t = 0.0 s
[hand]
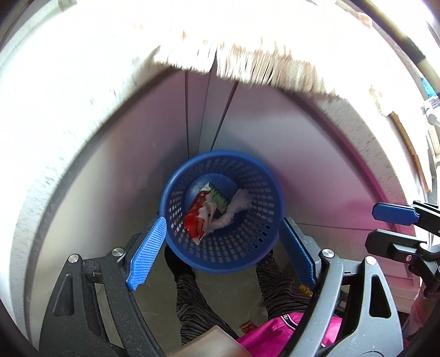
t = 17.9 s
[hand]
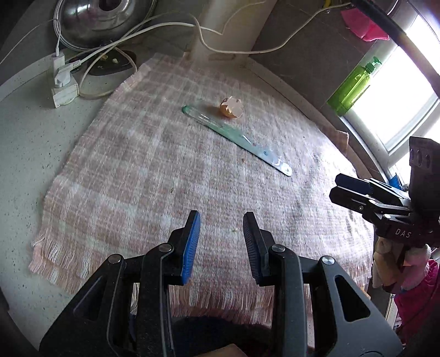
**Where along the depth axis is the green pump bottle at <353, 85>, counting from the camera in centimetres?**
39.6 centimetres

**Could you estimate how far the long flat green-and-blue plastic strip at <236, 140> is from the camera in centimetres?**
28.0 centimetres

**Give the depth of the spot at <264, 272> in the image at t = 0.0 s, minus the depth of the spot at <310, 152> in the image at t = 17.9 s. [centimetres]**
26.6 centimetres

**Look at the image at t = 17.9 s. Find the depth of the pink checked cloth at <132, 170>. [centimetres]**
18.2 centimetres

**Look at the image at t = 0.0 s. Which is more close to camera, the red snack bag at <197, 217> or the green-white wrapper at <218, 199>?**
the red snack bag

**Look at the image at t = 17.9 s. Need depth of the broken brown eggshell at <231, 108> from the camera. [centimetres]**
29.3 centimetres

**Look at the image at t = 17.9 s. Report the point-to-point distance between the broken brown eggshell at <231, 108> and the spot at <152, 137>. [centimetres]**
15.3 centimetres

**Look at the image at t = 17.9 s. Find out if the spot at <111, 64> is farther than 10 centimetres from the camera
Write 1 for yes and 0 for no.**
1

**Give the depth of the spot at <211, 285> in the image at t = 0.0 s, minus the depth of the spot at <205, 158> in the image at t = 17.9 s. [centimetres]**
52.7 centimetres

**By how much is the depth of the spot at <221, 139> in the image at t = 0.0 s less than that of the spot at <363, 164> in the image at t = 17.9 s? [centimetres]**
6.9 centimetres

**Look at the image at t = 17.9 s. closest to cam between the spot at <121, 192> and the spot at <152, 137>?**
the spot at <121, 192>

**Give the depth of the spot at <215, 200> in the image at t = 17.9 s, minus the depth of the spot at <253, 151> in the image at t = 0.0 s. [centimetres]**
-13.9 centimetres

